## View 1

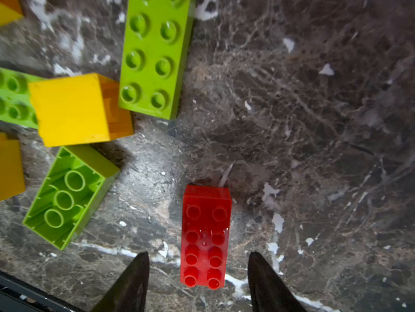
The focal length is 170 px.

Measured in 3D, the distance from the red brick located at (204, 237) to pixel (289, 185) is 3 inches.
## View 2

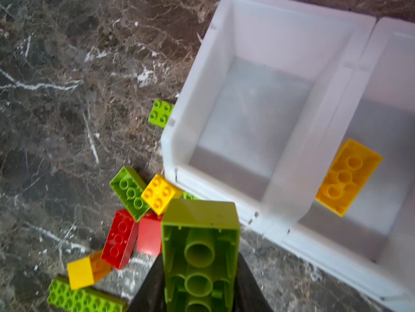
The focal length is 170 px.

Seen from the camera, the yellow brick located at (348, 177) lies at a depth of 7 inches.
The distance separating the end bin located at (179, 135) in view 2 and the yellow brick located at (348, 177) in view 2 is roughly 7 inches.
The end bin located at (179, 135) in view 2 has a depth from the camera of 7 inches.
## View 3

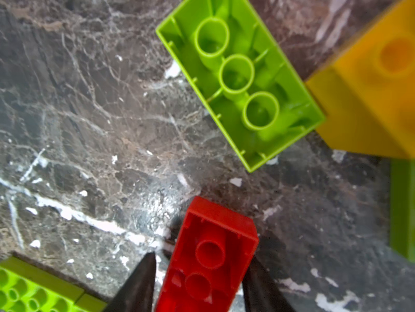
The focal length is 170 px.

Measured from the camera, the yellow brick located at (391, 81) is 2 inches away.
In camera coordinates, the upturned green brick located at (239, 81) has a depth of 3 inches.
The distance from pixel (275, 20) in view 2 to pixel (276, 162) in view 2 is 5 inches.
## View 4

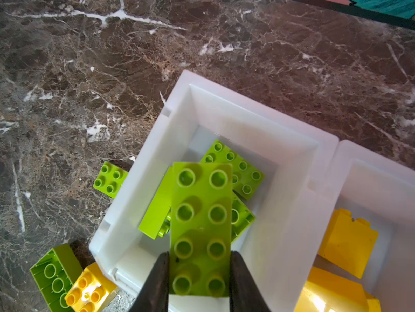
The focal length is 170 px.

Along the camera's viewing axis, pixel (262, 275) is 4 inches out.
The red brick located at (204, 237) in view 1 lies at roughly 4 inches from the camera.
